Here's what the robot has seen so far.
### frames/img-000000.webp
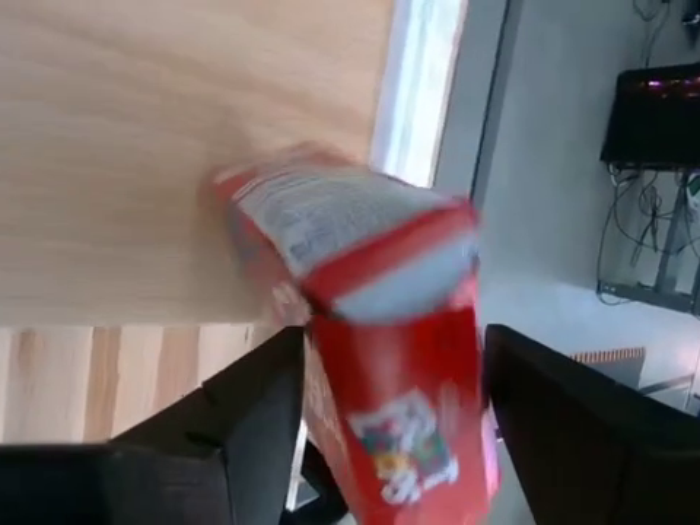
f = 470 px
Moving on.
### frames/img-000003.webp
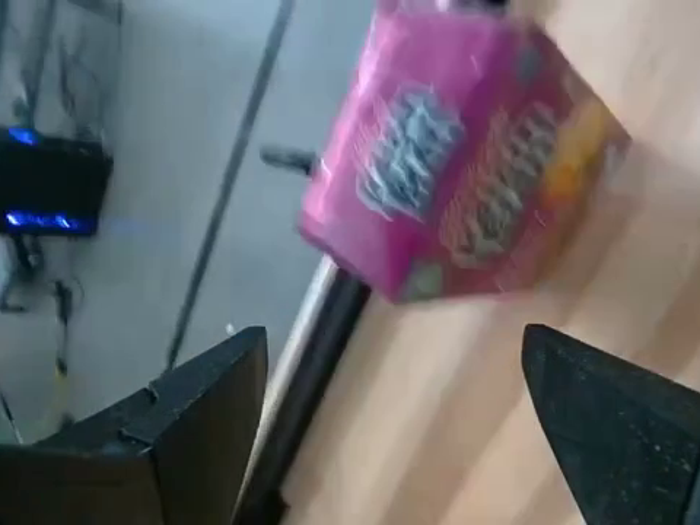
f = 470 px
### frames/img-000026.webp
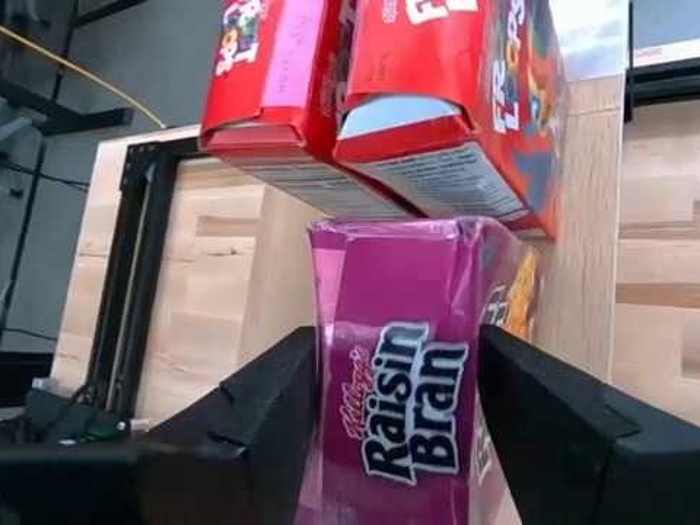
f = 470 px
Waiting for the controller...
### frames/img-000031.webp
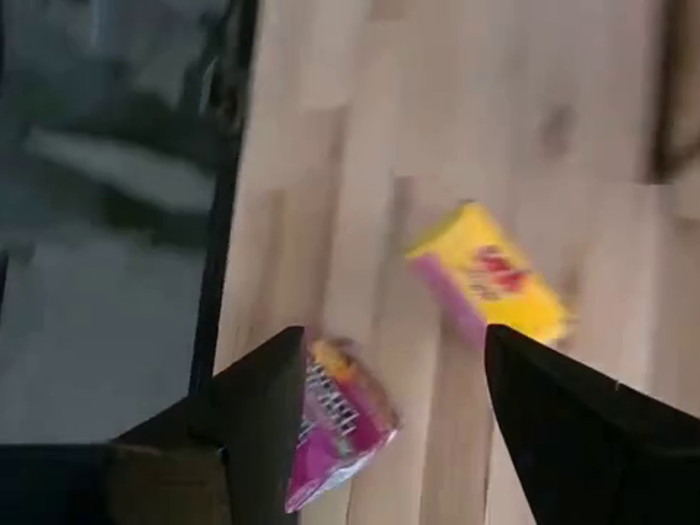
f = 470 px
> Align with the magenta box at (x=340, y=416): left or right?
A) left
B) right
A) left
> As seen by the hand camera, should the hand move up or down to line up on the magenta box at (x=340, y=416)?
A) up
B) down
B) down
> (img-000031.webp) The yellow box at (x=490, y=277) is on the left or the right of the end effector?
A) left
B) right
B) right
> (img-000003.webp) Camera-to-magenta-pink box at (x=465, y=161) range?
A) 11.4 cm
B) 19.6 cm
A) 11.4 cm
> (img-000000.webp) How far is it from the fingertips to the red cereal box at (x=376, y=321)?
1.7 cm.
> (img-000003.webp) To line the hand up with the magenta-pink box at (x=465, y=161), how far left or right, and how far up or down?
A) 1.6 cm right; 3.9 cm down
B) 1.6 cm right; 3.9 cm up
B) 1.6 cm right; 3.9 cm up
